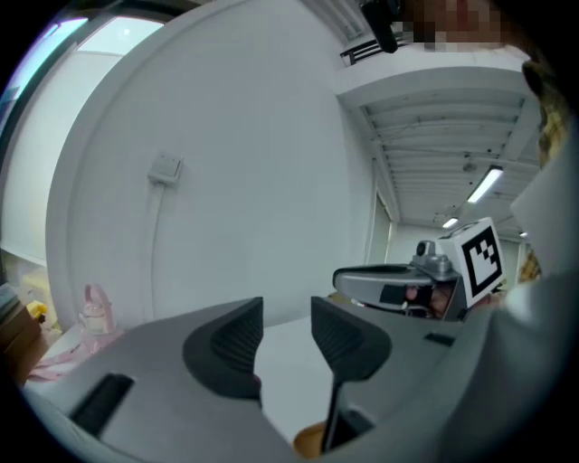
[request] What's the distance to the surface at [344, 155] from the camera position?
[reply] The surface at [344, 155] lies at roughly 1.053m from the camera.
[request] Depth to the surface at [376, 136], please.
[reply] The surface at [376, 136] has a depth from the camera of 1.479m.
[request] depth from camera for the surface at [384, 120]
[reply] The camera sees the surface at [384, 120] at a depth of 1.229m.
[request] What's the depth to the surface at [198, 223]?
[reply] The camera sees the surface at [198, 223] at a depth of 0.391m.
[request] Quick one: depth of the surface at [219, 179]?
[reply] The z-distance from the camera to the surface at [219, 179] is 0.421m.
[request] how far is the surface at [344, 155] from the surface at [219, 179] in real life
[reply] The vector from the surface at [219, 179] to the surface at [344, 155] has a length of 1.077m.
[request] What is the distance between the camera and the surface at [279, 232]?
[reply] The z-distance from the camera to the surface at [279, 232] is 0.621m.
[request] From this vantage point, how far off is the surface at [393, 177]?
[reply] The depth of the surface at [393, 177] is 2.456m.
